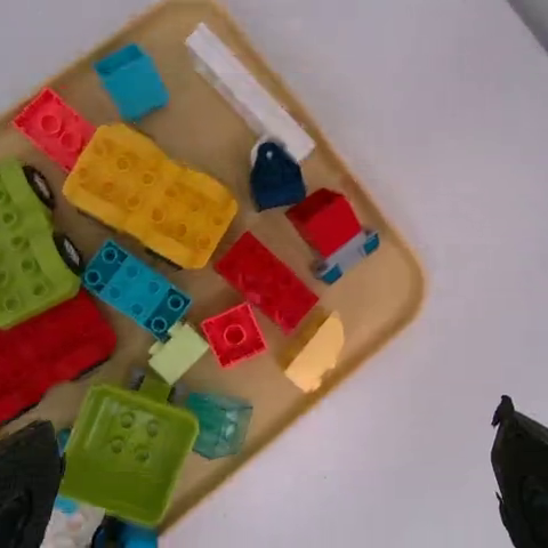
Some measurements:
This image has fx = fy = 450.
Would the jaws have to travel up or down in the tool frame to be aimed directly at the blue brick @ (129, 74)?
up
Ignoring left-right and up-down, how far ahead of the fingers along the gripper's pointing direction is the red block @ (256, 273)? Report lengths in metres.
0.181 metres
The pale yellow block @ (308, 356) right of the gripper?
yes
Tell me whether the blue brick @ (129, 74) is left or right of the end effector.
left
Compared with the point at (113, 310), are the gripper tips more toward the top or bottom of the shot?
bottom
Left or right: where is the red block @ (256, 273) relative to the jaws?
left
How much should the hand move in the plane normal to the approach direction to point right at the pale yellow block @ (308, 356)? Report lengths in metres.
right 0.020 metres, down 0.090 metres
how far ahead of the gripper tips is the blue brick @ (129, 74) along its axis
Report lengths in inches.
8.9 inches
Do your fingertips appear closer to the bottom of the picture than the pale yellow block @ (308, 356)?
yes
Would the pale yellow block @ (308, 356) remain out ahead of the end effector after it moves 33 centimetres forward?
no
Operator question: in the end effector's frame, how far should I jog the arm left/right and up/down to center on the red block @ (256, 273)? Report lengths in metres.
left 0.012 metres, down 0.047 metres
